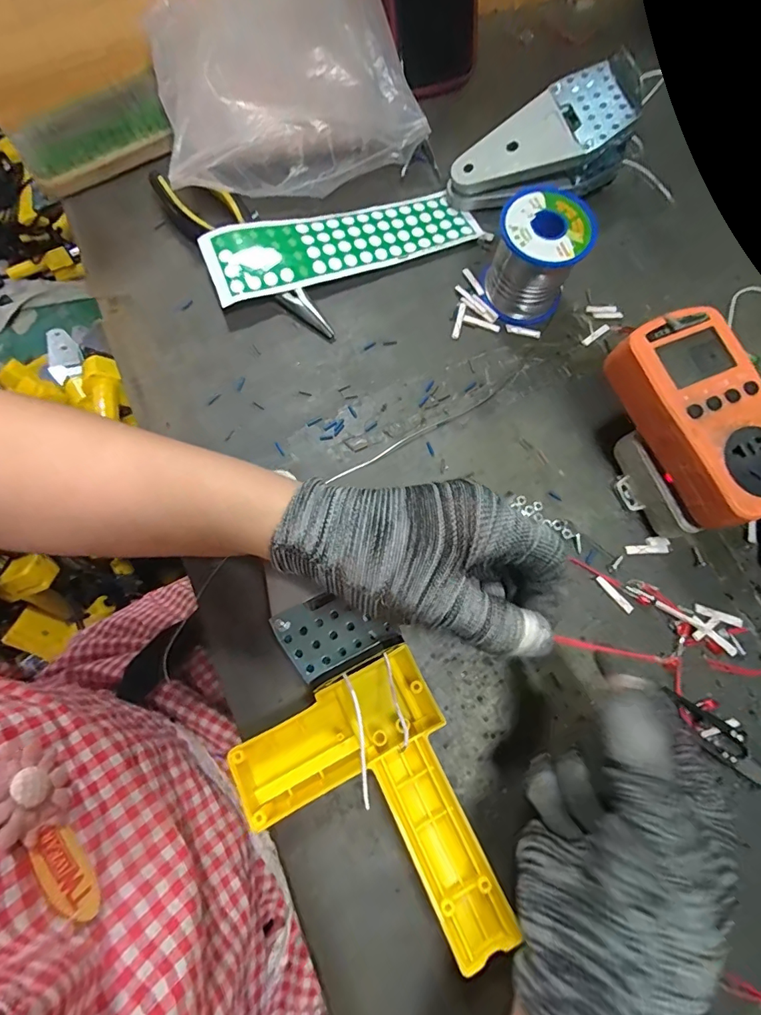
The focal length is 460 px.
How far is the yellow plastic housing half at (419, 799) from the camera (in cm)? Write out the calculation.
Endpoints: (322, 687), (472, 976)
Real size ~ 18.0 cm
Apparent size = sqrt((472 - 322)**2 + (976 - 687)**2) = 326 px
Distance from the camera = focal length * real size / apparent size = 460 * 18.0 / 326 = 25.4 cm
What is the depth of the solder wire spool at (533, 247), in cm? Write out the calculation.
Endpoints: (573, 193), (498, 317)
Real size ~ 10.8 cm
Apparent size = sqrt((573 - 498)**2 + (317 - 193)**2) = 145 px
Distance from the camera = focal length * real size / apparent size = 460 * 10.8 / 145 = 34.3 cm
